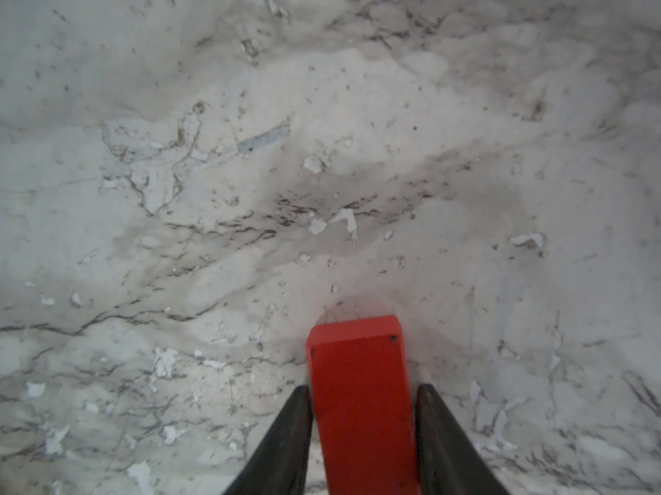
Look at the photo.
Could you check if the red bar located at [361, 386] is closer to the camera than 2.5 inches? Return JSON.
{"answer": false}
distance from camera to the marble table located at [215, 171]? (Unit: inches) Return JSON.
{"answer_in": 3.8}
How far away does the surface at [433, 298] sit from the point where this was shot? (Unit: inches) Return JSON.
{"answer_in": 3.6}
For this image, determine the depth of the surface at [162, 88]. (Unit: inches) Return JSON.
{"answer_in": 3.7}
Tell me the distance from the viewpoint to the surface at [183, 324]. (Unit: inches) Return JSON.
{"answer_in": 4.0}
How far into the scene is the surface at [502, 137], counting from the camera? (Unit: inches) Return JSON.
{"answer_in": 3.3}
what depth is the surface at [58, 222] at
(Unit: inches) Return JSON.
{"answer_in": 4.0}
